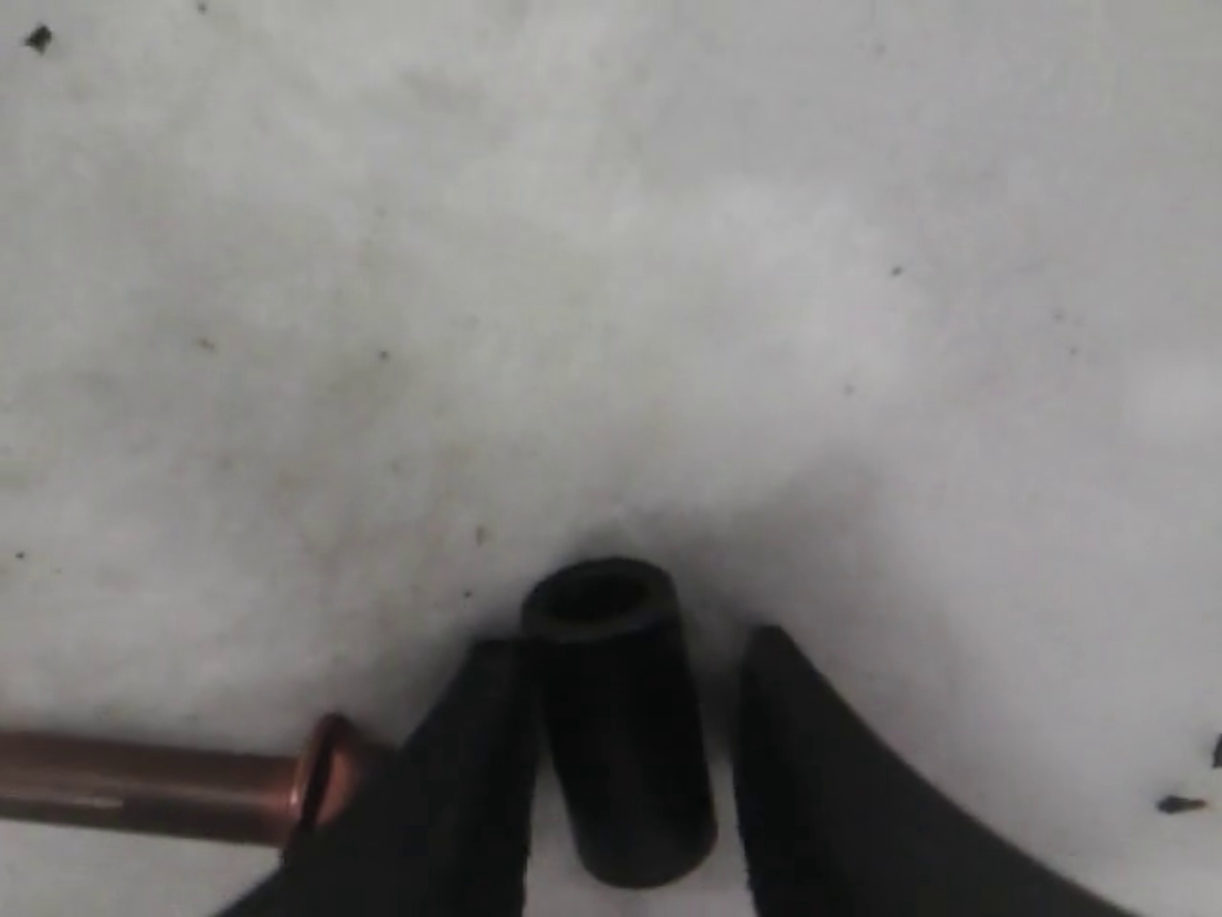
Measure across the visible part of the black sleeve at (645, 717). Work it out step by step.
Physical size ≈ 1.7 cm
Endpoints: (547, 739), (700, 706)
Size in the image = √((700 − 547)² + (739 − 706)²) = 157 px
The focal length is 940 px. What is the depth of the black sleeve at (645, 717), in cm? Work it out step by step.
Depth = focal length × physical size / size in the image = 940 × 1.7 / 157 = 10.2 cm
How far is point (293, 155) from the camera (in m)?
0.089
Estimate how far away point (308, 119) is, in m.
0.088
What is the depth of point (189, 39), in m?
0.084
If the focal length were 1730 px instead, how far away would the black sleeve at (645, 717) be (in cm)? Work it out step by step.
Depth = focal length × physical size / size in the image = 1730 × 1.7 / 157 = 18.7 cm
